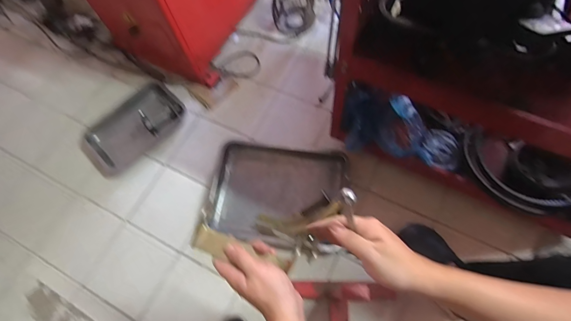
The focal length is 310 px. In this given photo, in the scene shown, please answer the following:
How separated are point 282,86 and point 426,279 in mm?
828

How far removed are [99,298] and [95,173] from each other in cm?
37.1

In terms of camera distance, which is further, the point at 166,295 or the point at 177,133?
the point at 177,133

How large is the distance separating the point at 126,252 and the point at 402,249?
819 millimetres

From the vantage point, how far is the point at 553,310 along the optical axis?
11.31 inches

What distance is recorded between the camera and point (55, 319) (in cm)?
83.0

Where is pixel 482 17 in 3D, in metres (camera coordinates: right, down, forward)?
(0.330, -0.239, 0.524)

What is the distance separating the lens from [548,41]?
1.680 ft

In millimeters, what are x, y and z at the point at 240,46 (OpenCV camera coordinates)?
(-160, -411, 1123)

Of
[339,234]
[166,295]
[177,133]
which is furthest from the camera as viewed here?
[177,133]

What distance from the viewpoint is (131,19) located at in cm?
90.7

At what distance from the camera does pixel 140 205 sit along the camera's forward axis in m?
0.938

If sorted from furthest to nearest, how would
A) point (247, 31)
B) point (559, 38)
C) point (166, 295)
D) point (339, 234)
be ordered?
point (247, 31), point (166, 295), point (559, 38), point (339, 234)

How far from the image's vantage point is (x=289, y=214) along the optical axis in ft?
2.977

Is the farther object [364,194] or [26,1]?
[26,1]

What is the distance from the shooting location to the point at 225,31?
1201 millimetres

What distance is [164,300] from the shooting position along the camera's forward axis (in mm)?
845

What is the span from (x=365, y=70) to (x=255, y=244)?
40.4 centimetres

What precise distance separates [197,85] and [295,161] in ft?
1.442

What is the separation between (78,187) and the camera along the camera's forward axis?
965mm

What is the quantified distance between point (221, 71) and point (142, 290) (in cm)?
72.4

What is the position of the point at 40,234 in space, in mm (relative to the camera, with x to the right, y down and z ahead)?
(-719, 217, 916)

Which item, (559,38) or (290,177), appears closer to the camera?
(559,38)
